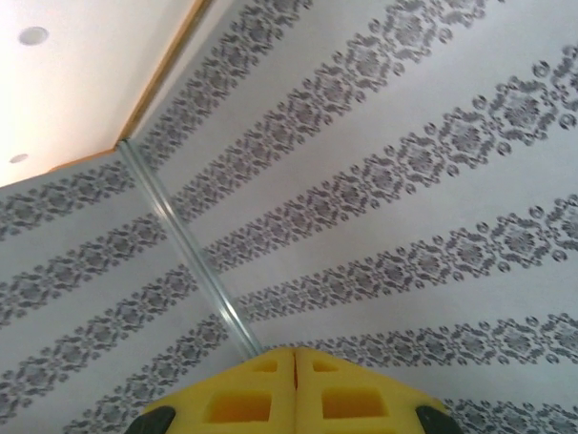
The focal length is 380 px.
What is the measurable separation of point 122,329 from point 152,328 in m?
0.06

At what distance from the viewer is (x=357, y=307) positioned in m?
0.64

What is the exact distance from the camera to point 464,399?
1.873 ft

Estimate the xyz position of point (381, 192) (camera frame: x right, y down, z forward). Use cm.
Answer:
(12.7, -3.4, 51.5)

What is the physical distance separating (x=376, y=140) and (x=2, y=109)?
2.31m

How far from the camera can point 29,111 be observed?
2.19 m

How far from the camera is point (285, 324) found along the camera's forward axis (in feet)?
2.58

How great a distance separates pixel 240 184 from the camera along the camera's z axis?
68.9cm

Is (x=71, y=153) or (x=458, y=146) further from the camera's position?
(x=71, y=153)

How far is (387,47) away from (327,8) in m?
0.09

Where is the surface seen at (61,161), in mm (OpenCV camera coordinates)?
(-1875, -455, 3082)

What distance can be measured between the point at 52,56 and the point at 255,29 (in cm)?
190.5

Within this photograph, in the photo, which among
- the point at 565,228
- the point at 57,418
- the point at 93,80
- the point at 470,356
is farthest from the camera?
the point at 93,80

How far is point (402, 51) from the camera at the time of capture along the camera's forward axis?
1.395 ft

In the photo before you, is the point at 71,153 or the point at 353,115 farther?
the point at 71,153

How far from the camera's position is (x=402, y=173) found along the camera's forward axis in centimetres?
48.6

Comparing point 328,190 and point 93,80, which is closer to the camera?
point 328,190

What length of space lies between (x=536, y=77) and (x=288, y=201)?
1.246ft

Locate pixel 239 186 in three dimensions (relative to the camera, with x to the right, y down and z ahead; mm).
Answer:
(-90, -56, 692)

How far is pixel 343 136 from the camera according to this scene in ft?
1.70

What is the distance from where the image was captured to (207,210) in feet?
2.57

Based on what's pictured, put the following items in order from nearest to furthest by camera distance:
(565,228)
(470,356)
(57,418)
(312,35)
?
(565,228) → (312,35) → (470,356) → (57,418)

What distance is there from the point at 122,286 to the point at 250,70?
0.50 metres
